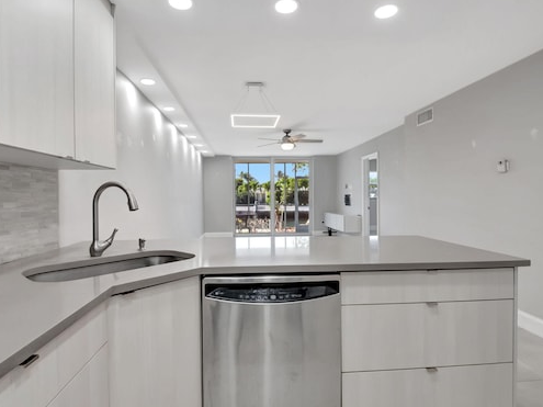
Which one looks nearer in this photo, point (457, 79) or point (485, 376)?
point (485, 376)

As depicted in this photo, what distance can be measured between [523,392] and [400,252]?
1.44 meters

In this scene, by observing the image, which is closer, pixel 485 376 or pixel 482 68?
pixel 485 376

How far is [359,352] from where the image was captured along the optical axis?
1474mm

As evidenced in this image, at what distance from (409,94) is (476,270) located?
3.26 metres

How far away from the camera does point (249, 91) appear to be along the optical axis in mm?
3847

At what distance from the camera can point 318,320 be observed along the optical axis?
1444 mm

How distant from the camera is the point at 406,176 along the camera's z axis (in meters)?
5.44

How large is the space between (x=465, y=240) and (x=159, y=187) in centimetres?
410

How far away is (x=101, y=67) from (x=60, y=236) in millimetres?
1078

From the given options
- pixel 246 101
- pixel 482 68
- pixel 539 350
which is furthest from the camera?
pixel 246 101

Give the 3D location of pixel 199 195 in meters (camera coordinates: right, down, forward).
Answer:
(-2.06, -0.23, 8.69)

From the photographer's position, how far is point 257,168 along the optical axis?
1024 cm

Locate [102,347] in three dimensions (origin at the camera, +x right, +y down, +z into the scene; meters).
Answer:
(-0.62, 0.53, 1.15)

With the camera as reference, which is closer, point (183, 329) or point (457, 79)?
point (183, 329)

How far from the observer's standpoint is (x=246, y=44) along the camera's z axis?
260cm

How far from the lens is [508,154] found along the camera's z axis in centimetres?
329

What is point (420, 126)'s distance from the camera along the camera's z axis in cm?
486

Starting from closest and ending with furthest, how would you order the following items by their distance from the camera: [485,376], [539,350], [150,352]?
[150,352] → [485,376] → [539,350]

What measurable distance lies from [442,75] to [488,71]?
470 millimetres

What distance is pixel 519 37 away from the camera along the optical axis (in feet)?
8.61

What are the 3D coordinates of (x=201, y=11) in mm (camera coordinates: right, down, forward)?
(-493, -1346, 2106)

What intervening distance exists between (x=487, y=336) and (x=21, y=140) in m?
2.18
